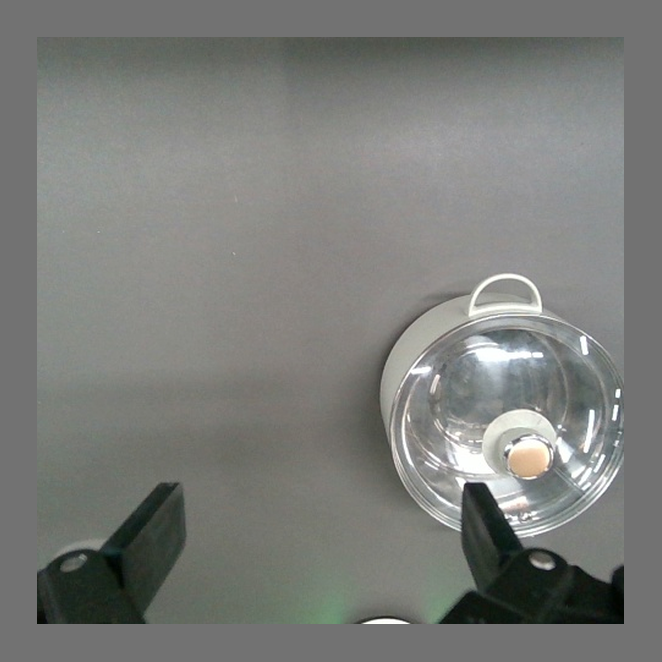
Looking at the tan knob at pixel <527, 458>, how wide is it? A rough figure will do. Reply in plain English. From the image, the width of the tan knob at pixel <527, 458> is estimated at 4 cm.
